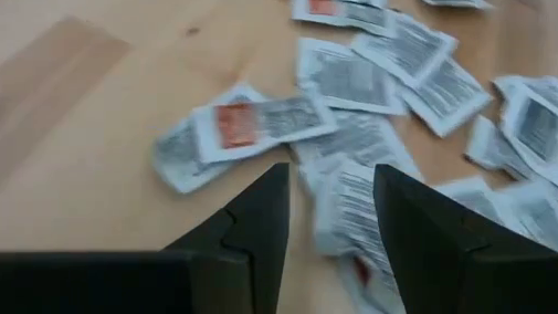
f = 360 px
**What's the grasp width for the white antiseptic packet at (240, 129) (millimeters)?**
23 mm, roughly.

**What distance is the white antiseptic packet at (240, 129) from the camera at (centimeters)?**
I'd estimate 16 cm.

